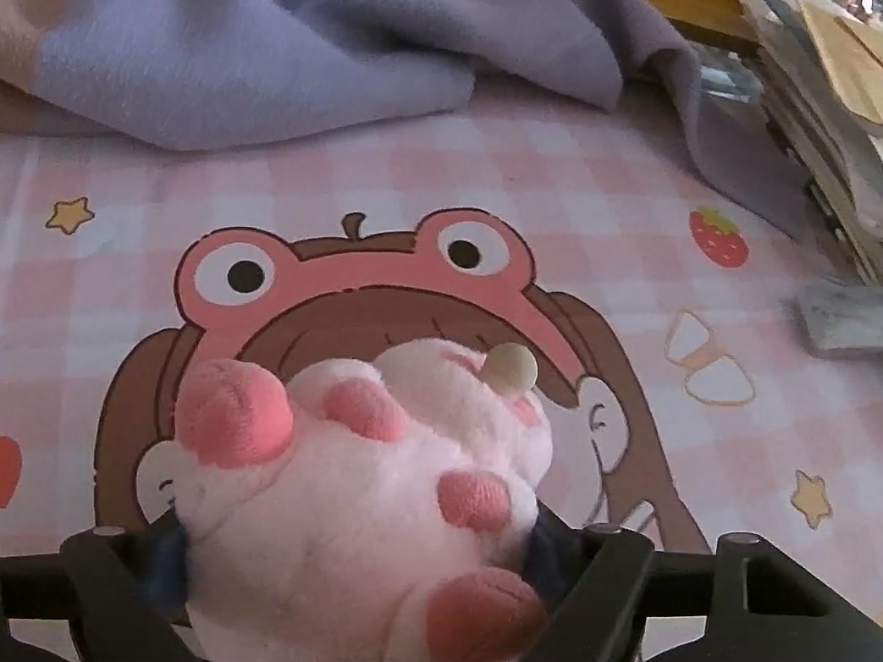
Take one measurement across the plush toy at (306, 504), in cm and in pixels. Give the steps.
Physical span ~ 7.1 cm
Opposite edges: (173, 504), (538, 504)
Span in pixels = 538 - 173 = 365 px
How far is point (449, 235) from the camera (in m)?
0.253
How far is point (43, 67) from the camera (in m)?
0.204
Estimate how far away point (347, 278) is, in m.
0.234
